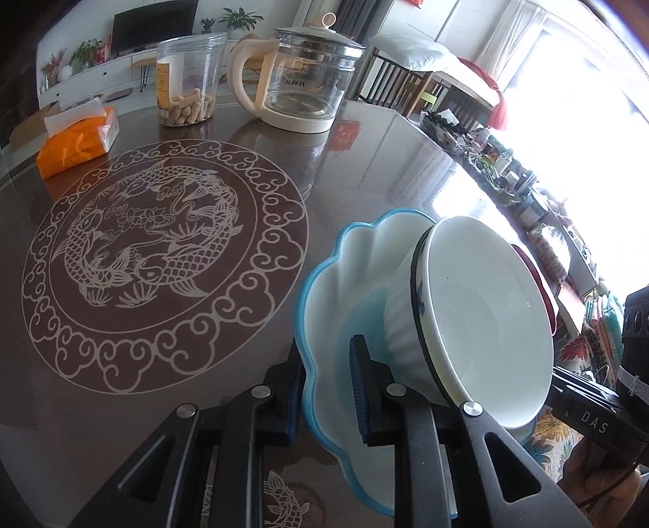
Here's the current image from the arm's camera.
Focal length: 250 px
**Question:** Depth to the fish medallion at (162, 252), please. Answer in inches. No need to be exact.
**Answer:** About 8 inches.

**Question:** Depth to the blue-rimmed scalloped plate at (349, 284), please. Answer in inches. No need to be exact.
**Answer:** About 5 inches.

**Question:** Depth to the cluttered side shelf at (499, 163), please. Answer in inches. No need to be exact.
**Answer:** About 28 inches.

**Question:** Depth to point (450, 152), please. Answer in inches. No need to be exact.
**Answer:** About 30 inches.

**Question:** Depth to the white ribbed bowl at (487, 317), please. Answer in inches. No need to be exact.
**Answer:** About 5 inches.

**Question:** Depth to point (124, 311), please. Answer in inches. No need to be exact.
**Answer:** About 6 inches.

